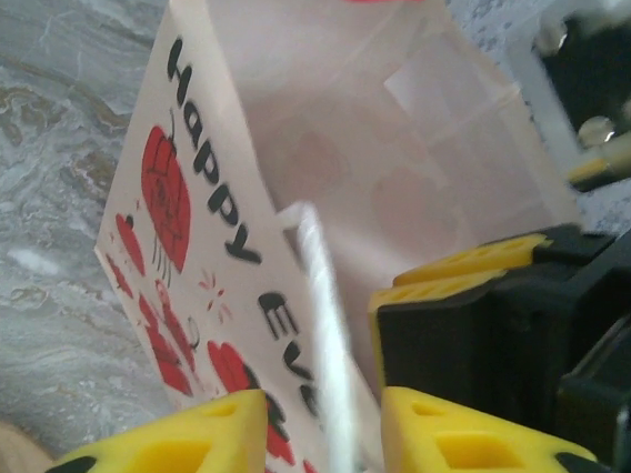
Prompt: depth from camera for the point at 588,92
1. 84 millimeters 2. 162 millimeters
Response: 1. 84 millimeters

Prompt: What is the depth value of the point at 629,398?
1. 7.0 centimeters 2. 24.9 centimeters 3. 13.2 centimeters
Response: 1. 7.0 centimeters

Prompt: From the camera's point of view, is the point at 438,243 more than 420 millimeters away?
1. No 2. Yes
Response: 1. No

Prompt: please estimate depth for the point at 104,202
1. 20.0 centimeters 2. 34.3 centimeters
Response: 2. 34.3 centimeters

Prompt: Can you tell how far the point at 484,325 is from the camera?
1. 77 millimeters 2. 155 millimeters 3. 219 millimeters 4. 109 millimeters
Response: 4. 109 millimeters

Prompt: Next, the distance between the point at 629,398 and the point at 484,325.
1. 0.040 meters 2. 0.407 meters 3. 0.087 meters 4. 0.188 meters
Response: 1. 0.040 meters

